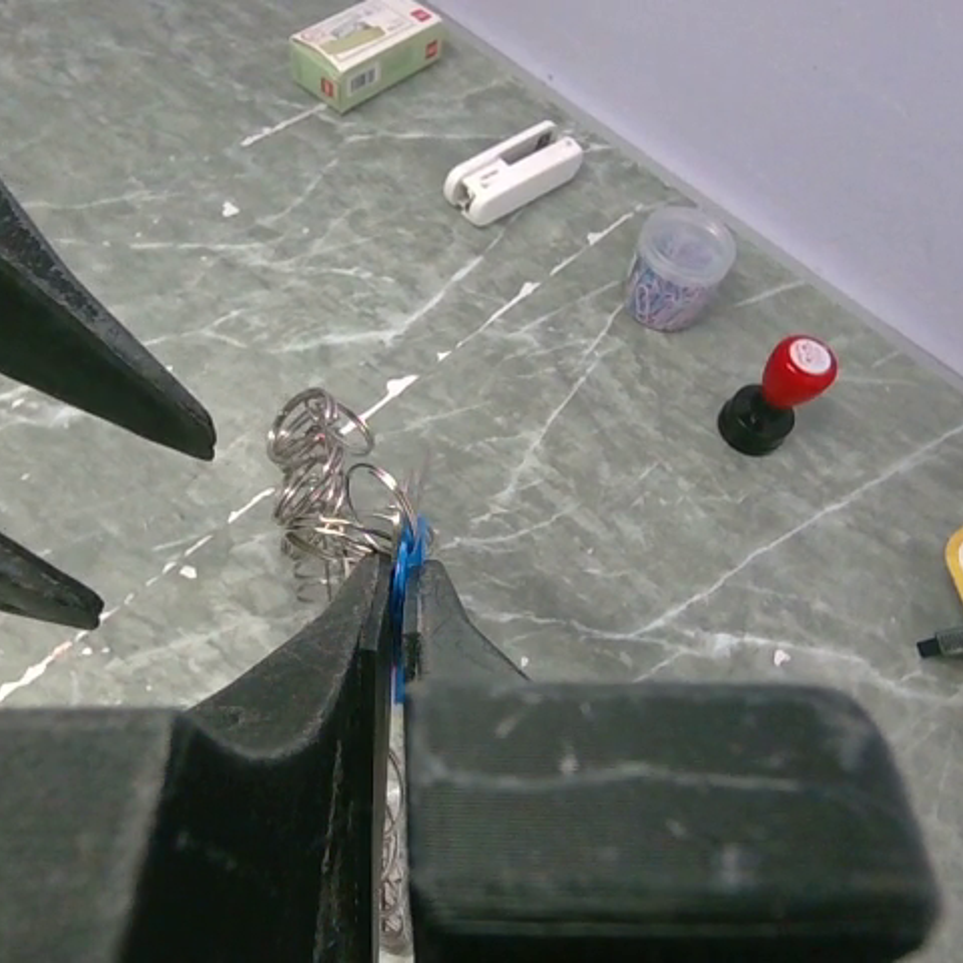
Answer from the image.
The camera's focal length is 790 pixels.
> Looking at this photo, what's the depth of the green-white box? Answer in cm. Tell me briefly.
57.9 centimeters.
> What's the depth to the white clip? Answer in cm. Tell me briefly.
The camera is 54.6 centimeters from the white clip.
> Need the white clip's length. Answer in cm. Tell me briefly.
Around 10.0 centimeters long.
> Jaw opening for the white clip? Answer in cm. Tell me briefly.
That'd be about 4.4 centimeters.
